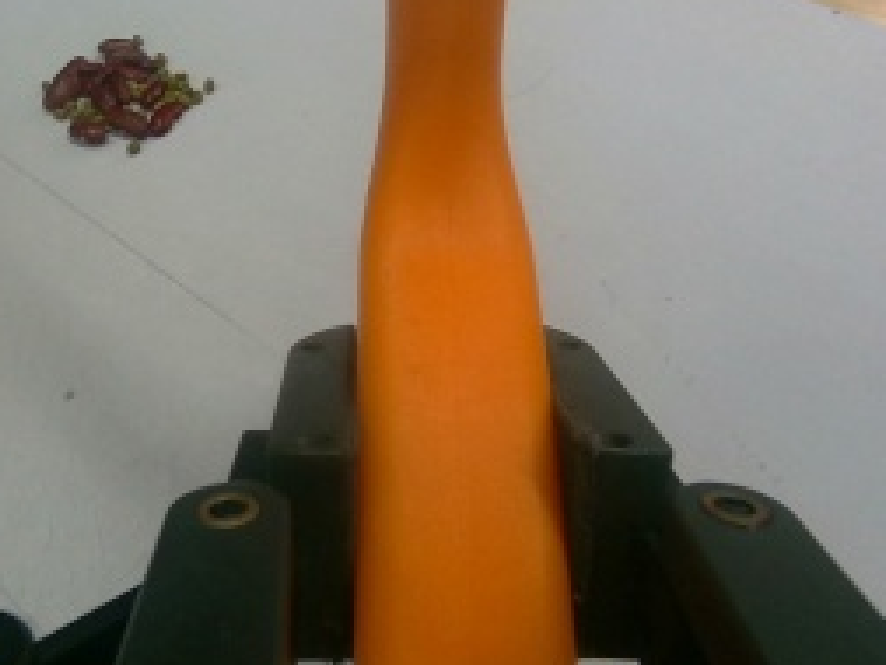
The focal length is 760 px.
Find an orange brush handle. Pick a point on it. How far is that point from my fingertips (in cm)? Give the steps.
Where the fingertips would meet: at (426, 404), depth: about 11.2 cm
Orange brush handle: at (450, 278), depth: about 9.6 cm
Forward = object depth - fingertip depth = 9.6 - 11.2 = -1.6 cm
Right of the fingertips: about 0.2 cm
Down from the fingertips: about -1.7 cm
Straight-line distance = sqrt(forward^2 + right^2 + down^2) = sqrt((-1.6)^2 + 0.2^2 + (-1.7)^2) = 2.3 cm
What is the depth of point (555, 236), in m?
0.252
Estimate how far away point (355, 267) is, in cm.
24.1
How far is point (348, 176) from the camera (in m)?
0.265
